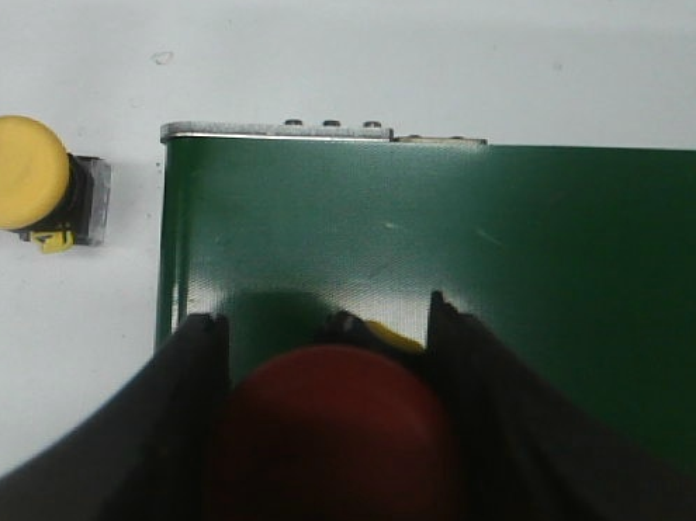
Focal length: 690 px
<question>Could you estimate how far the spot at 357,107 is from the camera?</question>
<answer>31.0cm</answer>
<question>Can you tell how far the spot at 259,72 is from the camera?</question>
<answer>30.7cm</answer>
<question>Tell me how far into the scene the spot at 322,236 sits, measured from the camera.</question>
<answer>23.3cm</answer>
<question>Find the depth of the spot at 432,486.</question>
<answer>9.8cm</answer>
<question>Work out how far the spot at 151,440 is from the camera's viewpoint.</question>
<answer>7.5cm</answer>
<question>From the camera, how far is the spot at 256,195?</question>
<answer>23.2cm</answer>
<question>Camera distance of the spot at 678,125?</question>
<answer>32.0cm</answer>
